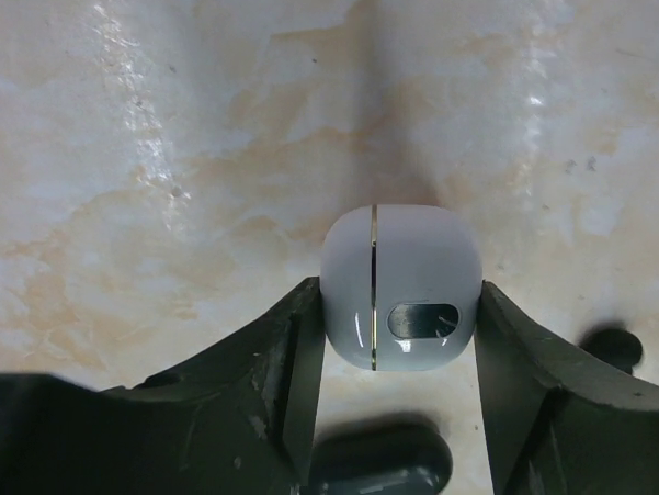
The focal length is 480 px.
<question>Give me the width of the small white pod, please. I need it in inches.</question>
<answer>1.7 inches.</answer>
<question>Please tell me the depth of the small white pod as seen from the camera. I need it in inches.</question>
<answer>4.7 inches.</answer>
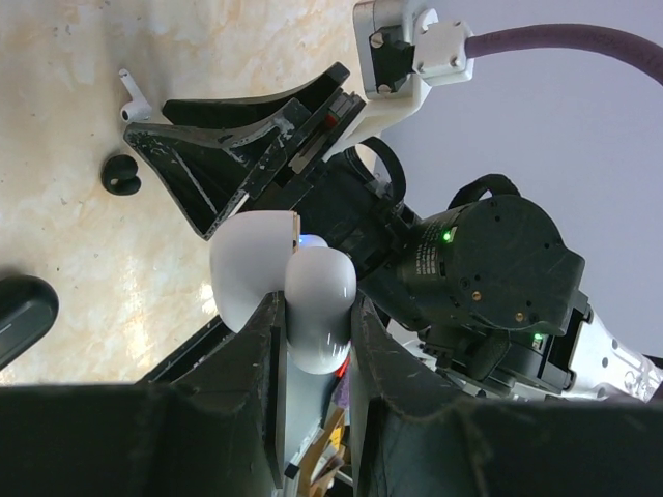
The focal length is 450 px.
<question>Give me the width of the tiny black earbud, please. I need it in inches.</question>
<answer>0.8 inches.</answer>
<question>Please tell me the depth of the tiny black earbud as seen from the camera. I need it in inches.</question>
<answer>10.5 inches.</answer>
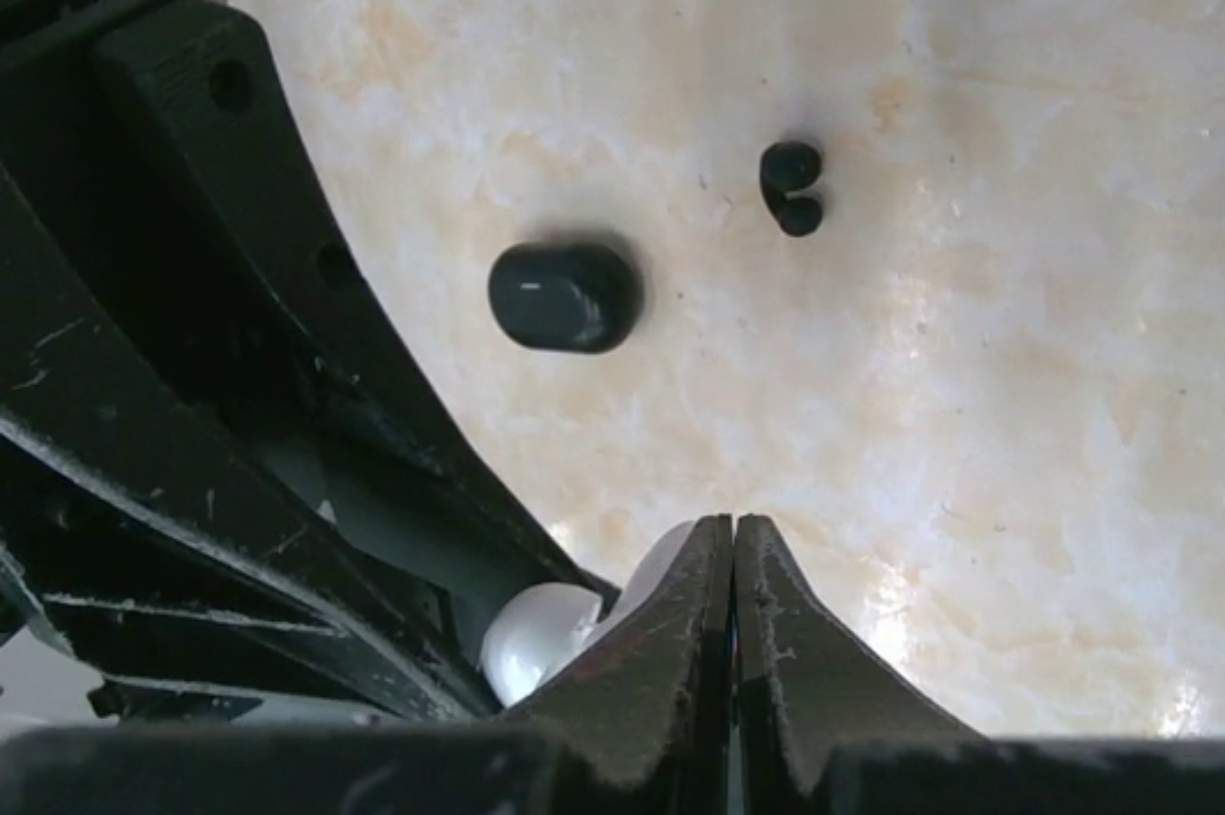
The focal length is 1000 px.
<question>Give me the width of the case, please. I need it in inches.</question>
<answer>1.5 inches.</answer>
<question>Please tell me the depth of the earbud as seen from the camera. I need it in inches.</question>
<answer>11.1 inches.</answer>
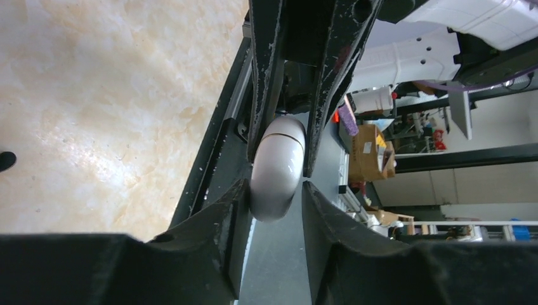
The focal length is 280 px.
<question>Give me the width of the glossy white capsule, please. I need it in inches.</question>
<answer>0.9 inches.</answer>
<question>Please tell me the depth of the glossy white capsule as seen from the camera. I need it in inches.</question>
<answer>4.7 inches.</answer>
